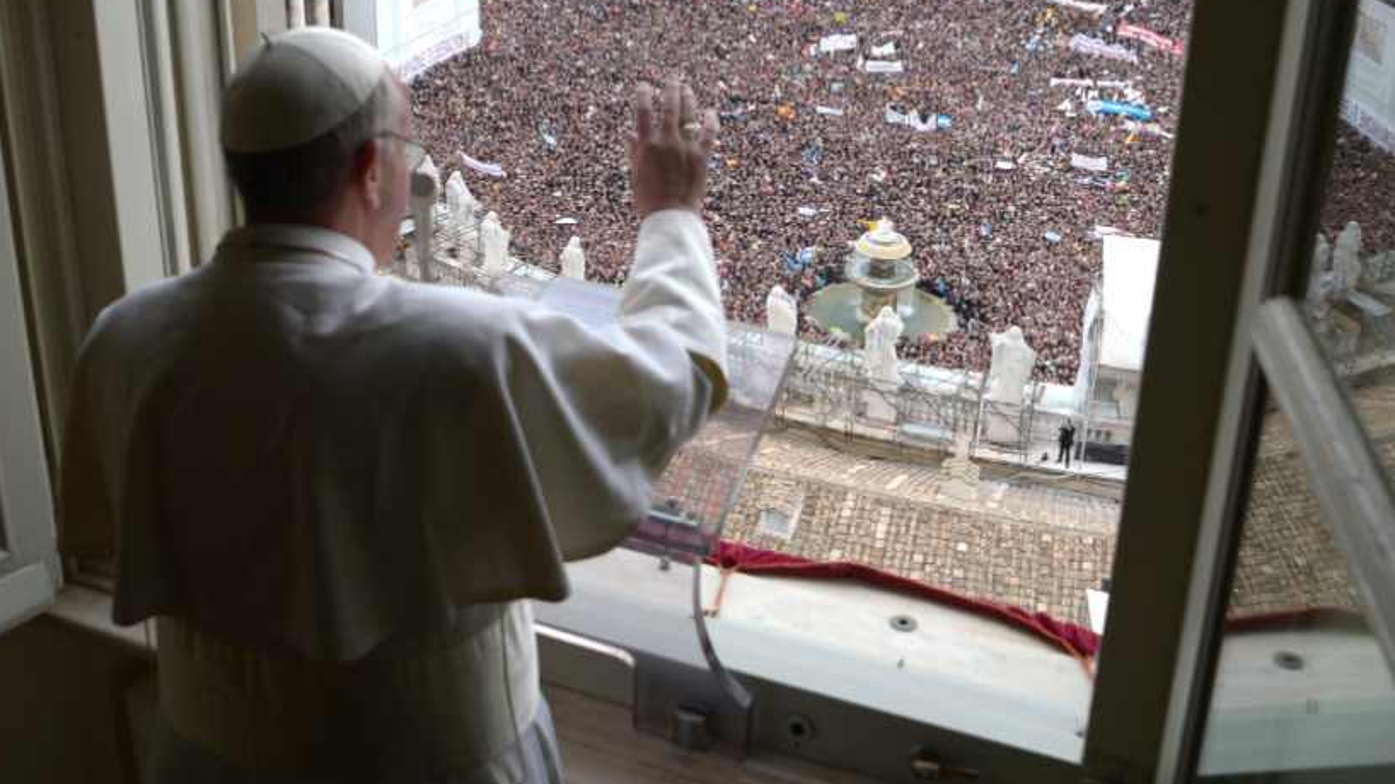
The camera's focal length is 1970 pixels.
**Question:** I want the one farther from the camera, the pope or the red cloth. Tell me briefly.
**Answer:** The red cloth, I'd say.

